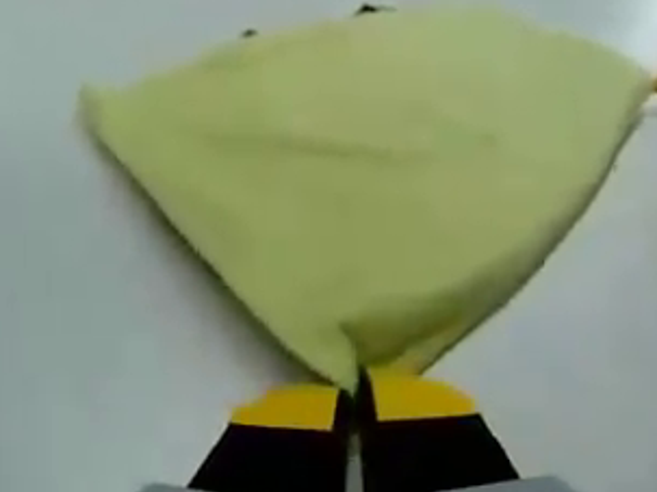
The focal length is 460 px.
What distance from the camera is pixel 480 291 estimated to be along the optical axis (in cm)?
15.7

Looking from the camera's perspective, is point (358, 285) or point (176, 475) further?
point (358, 285)

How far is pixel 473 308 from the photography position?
6.08 inches

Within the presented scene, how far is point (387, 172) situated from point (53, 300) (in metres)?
0.140

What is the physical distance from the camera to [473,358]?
150 millimetres

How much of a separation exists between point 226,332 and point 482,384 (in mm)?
86

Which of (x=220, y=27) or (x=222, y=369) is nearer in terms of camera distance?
(x=222, y=369)

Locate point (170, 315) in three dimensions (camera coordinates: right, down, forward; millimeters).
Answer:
(-53, 25, 150)

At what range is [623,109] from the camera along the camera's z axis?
0.275 meters

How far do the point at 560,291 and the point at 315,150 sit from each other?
0.390ft

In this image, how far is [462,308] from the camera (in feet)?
0.498

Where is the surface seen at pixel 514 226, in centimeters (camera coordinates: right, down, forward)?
(7.5, -0.6, 17.6)

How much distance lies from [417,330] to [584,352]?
7.2 cm

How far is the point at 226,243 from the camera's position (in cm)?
15.5

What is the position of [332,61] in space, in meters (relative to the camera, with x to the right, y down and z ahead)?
(0.002, -0.104, 0.246)

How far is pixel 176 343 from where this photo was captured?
143 millimetres

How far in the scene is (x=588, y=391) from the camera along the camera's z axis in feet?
0.470

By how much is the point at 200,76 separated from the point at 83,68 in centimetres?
9.4

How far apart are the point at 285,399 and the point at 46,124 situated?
0.643 feet

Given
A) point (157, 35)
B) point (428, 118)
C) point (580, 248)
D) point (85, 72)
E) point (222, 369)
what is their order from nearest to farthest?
point (222, 369)
point (580, 248)
point (428, 118)
point (85, 72)
point (157, 35)

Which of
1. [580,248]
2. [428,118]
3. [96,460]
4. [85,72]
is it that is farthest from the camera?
[85,72]

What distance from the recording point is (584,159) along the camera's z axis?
218 millimetres

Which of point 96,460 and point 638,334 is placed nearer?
point 96,460
